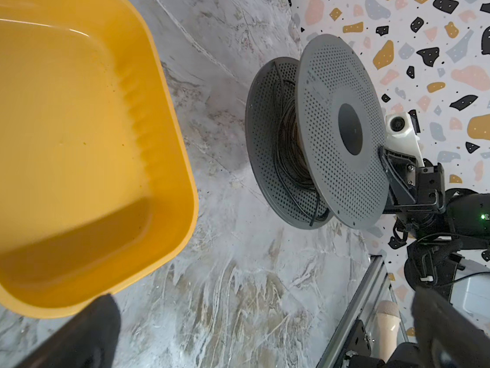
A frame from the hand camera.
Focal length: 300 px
Would the gripper still be short of the drilled metal plate at pixel (332, 81) after advancing 300 mm in the direction it points?
Answer: No.
Would the gripper still be short of the yellow tray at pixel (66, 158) after advancing 86 mm in the direction it points?
Answer: Yes.
Is the arm lined up on the drilled metal plate at pixel (332, 81), give or take 50 mm?
Answer: No.
hmm, the yellow tray... left of my hand or right?
Answer: Left.
